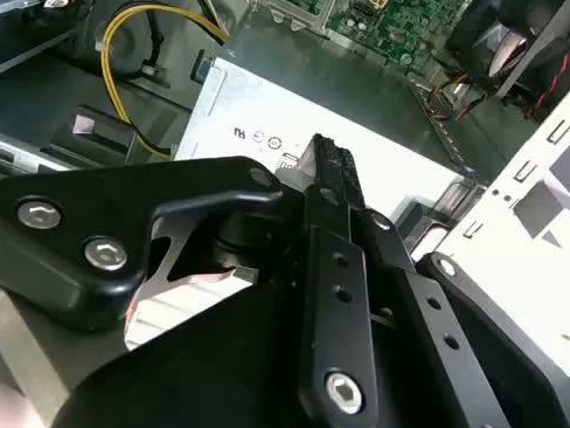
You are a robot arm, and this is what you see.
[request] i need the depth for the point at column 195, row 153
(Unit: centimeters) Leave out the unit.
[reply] 22.6
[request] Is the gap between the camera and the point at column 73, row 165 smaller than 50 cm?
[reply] yes
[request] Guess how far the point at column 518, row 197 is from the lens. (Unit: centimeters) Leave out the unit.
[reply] 21.4
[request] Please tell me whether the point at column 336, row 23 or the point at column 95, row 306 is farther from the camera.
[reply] point at column 336, row 23
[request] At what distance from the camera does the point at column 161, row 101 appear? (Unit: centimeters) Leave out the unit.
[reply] 36.6
